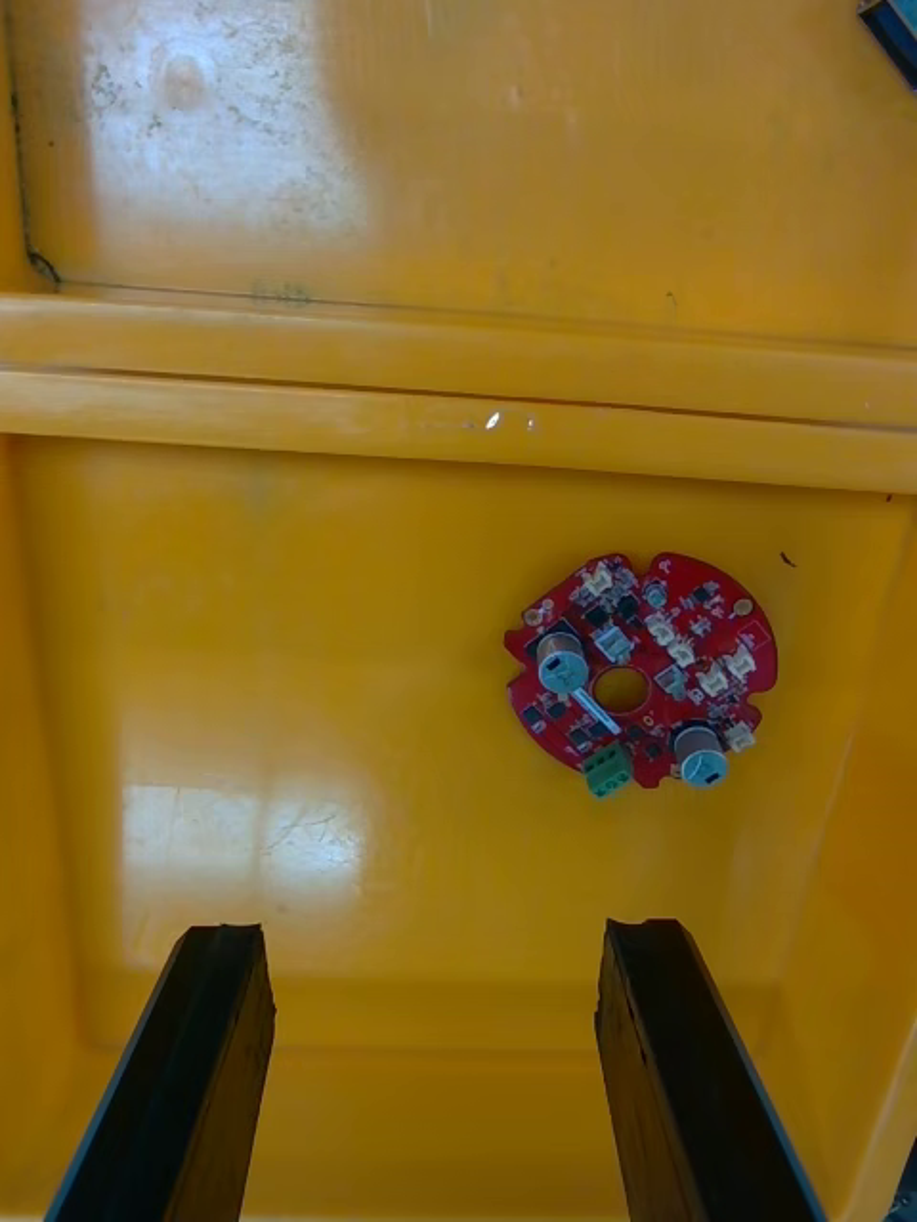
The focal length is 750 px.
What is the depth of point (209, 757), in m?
0.279
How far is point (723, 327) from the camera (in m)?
0.235
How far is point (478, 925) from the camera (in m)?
0.310
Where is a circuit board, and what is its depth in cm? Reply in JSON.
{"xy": [696, 642], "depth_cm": 25.3}
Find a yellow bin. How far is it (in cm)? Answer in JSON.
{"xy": [291, 388], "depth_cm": 17.5}
